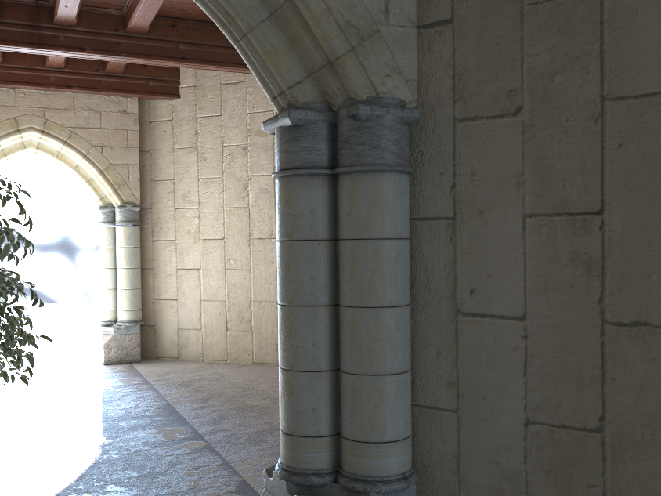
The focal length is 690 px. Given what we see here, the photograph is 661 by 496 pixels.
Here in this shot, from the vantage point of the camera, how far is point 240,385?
20.7ft

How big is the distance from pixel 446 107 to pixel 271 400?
12.5ft

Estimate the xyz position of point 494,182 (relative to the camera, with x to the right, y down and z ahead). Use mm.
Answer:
(551, -218, 2344)

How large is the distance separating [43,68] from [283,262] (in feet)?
19.0

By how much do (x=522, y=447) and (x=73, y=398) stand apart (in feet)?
15.1

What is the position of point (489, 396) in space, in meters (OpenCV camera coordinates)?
(0.54, 0.51, 2.36)

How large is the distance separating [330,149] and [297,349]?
71cm

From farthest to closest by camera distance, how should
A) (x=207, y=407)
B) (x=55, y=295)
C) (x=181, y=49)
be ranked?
(x=55, y=295) → (x=181, y=49) → (x=207, y=407)

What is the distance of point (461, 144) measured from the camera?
2.42 m

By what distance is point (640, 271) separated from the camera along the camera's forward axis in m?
2.07

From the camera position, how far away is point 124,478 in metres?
3.78

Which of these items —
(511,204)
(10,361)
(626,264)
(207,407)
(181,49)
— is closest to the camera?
(626,264)

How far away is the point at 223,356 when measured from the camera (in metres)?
7.62

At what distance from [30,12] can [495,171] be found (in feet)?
16.0

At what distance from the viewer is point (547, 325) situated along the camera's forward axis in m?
2.24

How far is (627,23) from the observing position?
6.85ft

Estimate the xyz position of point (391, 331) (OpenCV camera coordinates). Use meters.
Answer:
(0.21, 0.28, 2.36)

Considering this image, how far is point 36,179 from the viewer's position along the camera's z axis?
29.5 feet

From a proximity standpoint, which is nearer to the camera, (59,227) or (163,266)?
(163,266)

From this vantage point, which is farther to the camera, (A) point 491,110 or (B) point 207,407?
(B) point 207,407

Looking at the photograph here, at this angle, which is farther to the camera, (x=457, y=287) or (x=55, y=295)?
(x=55, y=295)

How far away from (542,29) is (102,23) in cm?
476

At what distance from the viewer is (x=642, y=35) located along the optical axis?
81.3 inches
